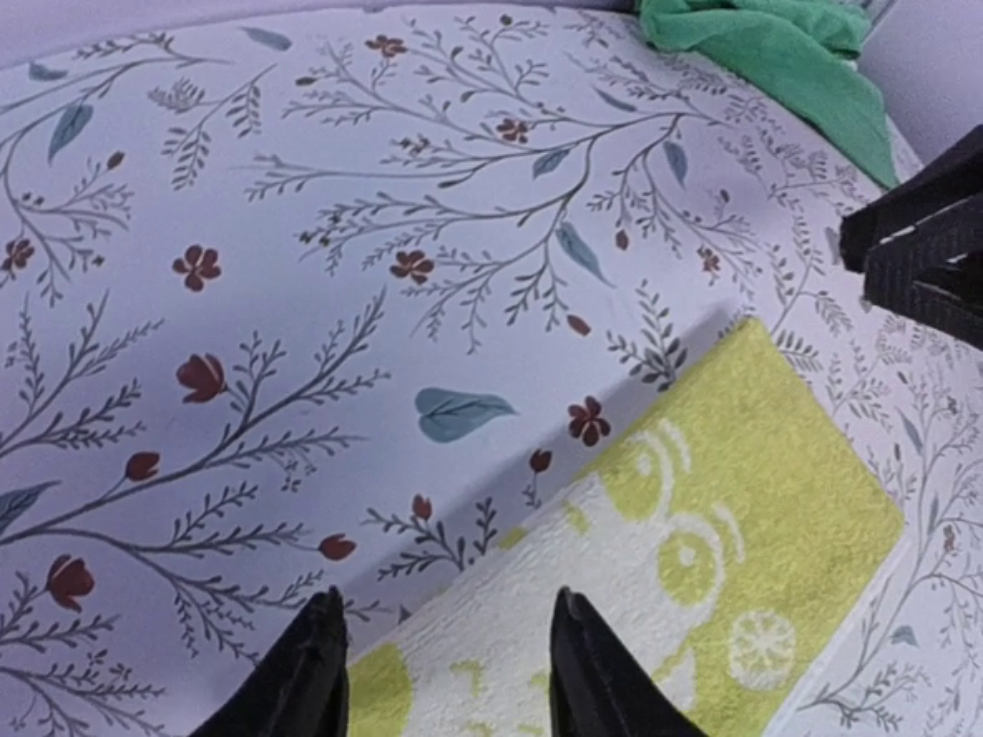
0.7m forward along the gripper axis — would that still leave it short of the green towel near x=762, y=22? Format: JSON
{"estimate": false}
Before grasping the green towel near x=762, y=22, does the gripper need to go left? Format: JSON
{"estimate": false}
